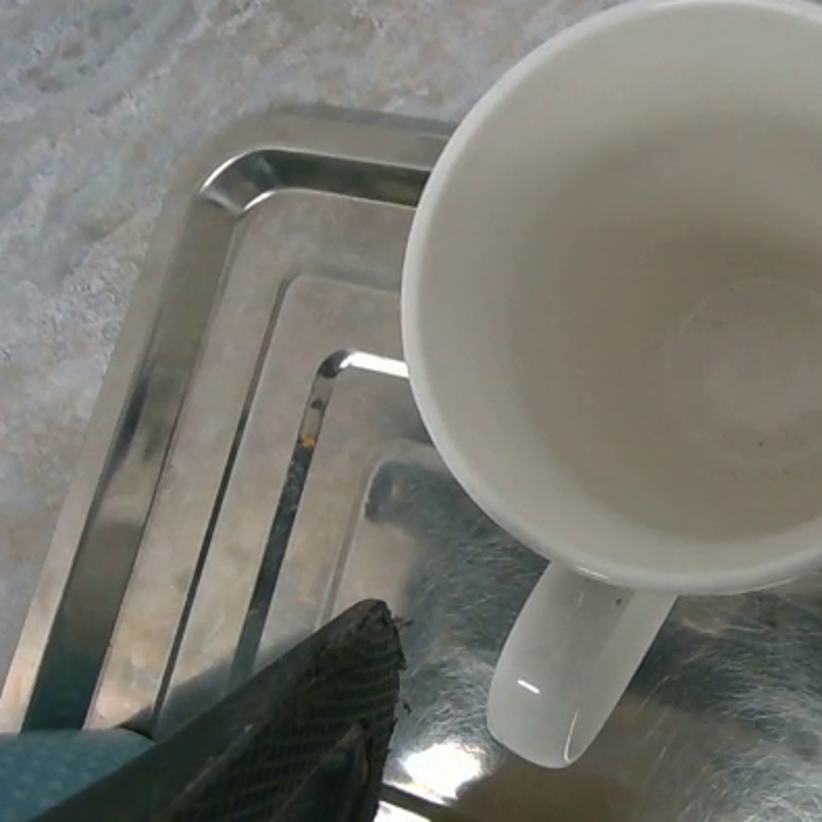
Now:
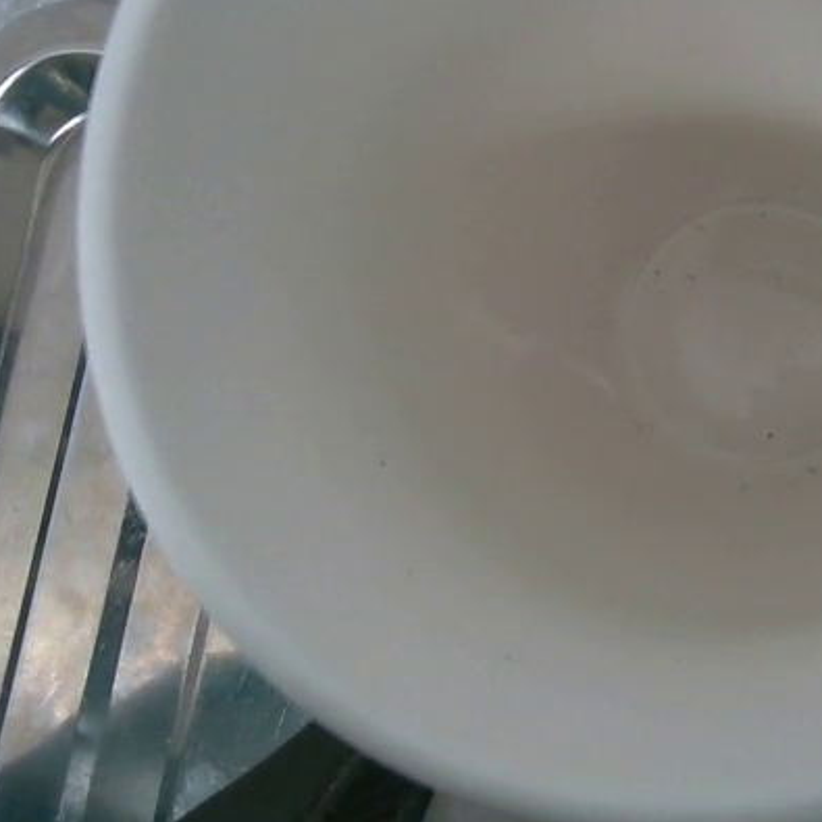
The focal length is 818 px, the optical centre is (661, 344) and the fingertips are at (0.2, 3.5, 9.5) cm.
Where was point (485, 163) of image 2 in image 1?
[591, 243]
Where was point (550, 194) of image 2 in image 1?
[627, 264]
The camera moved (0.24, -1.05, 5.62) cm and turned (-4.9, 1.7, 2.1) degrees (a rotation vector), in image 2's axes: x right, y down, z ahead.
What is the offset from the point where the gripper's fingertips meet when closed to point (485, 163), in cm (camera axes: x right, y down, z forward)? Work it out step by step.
Same point in image 1: (591, 243)
Lens distortion: small
Without the rotation = (591, 243) rotated by (4.9, -1.7, -2.1) degrees = (560, 174)
Parallax in x = 560 − 485 = 75 px
Pixels from centre = 560 − 661 = -101 px
Depth = (focal length × move right − pixels from centre × move ahead) ÷ parallax = (818 × 0.24 − (-101) × 5.62) ÷ 75 = (196.32 − (-567.62)) ÷ 75 = 763.94 ÷ 75 = 10.2 cm
Right of the camera = (x − centre x) × depth ÷ focal length = (485 − 661) × 10.2 ÷ 818 = -2.2 cm
Down from the camera = (y − centre y) × depth ÷ focal length = (163 − 344) × 10.2 ÷ 818 = -2.3 cm
Offset = (right, down, depth) − fingertips = (-2.2, -2.3, 10.2) − (0.2, 3.5, 9.5) = (-2.4, -5.8, 0.7) cm
Would closing now pinch that exact spot? no
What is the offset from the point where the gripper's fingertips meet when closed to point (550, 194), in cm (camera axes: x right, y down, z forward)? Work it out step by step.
Same point in image 1: (627, 264)
Lens distortion: small
Without the rotation = (627, 264) rotated by (4.9, -1.7, -2.1) degrees = (598, 194)
Parallax in x = 598 − 550 = 48 px
Pixels from centre = 598 − 661 = -63 px
Depth = (focal length × move right − pixels from centre × move ahead) ÷ parallax = (818 × 0.24 − (-63) × 5.62) ÷ 48 = (196.32 − (-354.06)) ÷ 48 = 550.38 ÷ 48 = 11.5 cm
Right of the camera = (x − centre x) × depth ÷ focal length = (550 − 661) × 11.5 ÷ 818 = -1.6 cm
Down from the camera = (y − centre y) × depth ÷ focal length = (194 − 344) × 11.5 ÷ 818 = -2.1 cm
Offset = (right, down, depth) − fingertips = (-1.6, -2.1, 11.5) − (0.2, 3.5, 9.5) = (-1.8, -5.6, 2.0) cm
Would closing now pinch that exact spot? no
